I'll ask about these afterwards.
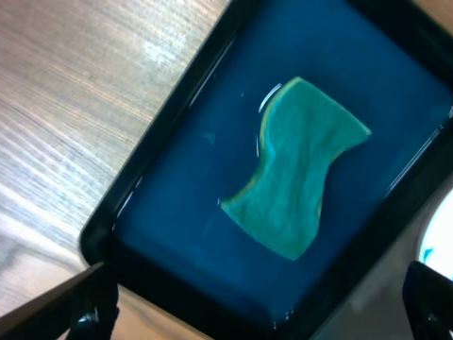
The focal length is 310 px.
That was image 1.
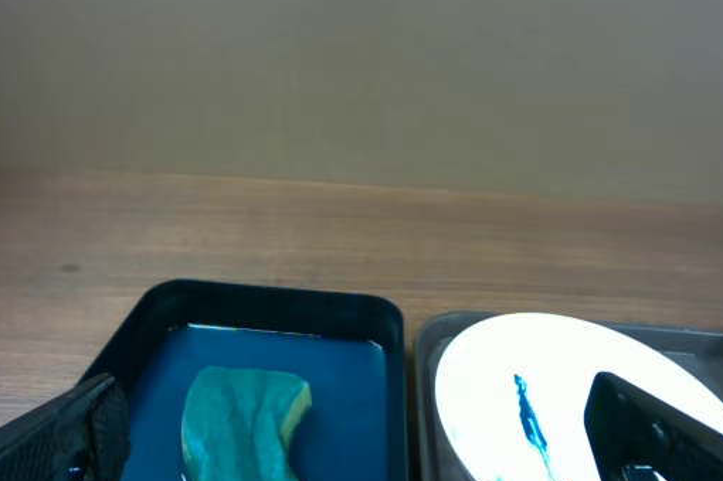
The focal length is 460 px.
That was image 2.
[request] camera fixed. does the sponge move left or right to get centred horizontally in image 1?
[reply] left
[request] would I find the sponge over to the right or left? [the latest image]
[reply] left
